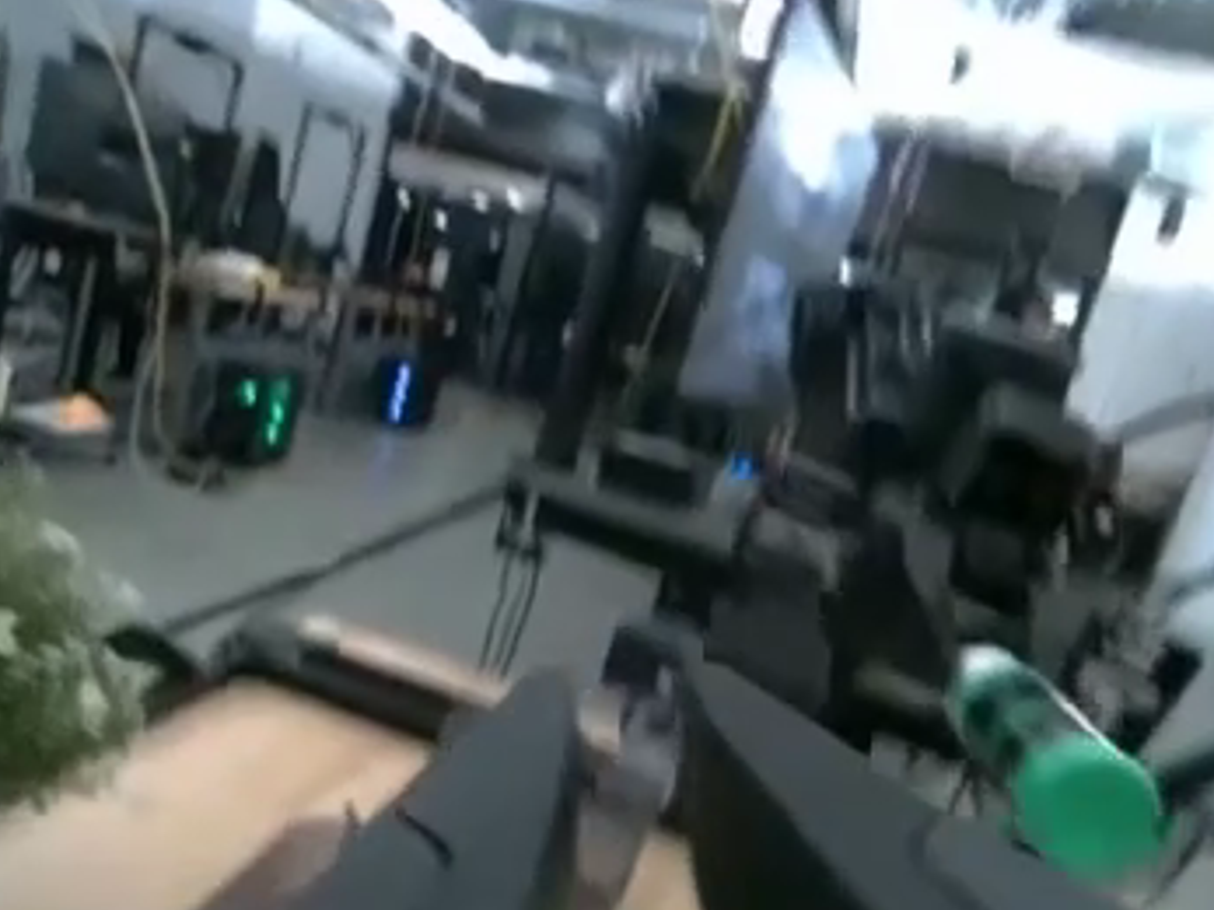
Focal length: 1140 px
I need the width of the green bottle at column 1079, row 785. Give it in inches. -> 1.2 inches
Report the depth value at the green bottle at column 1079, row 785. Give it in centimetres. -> 28.8 centimetres
